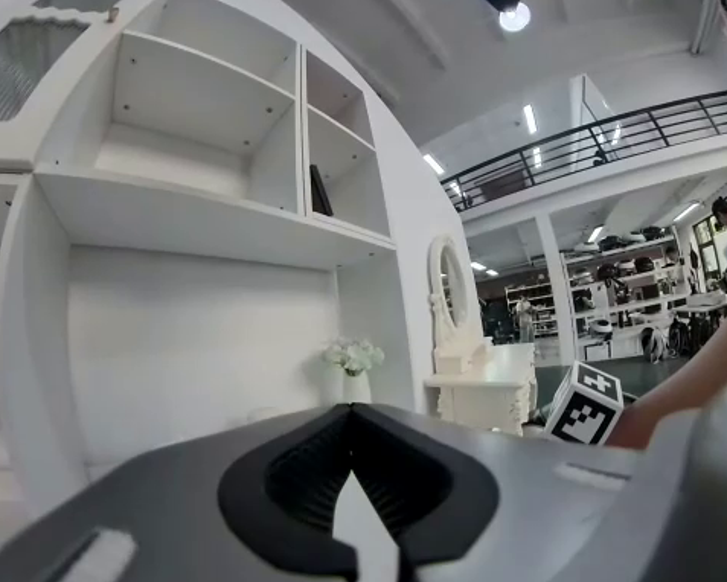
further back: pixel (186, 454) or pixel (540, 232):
Pixel (540, 232)
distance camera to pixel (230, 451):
0.061 m
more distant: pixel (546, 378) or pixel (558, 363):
Pixel (558, 363)
